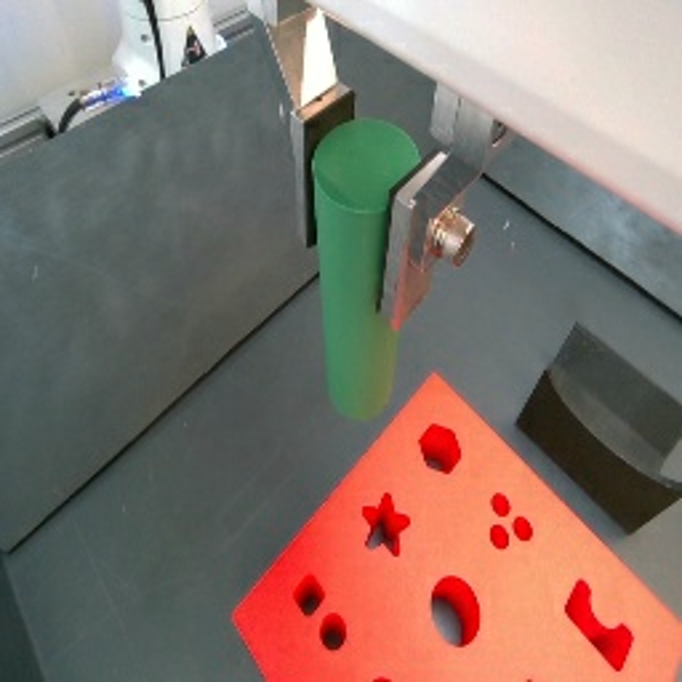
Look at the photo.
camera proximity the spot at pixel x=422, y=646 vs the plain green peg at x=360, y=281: The plain green peg at x=360, y=281
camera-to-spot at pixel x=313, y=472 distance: 15 inches
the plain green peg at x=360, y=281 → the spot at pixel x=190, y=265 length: 13 inches
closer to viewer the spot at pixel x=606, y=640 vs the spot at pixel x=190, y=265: The spot at pixel x=606, y=640
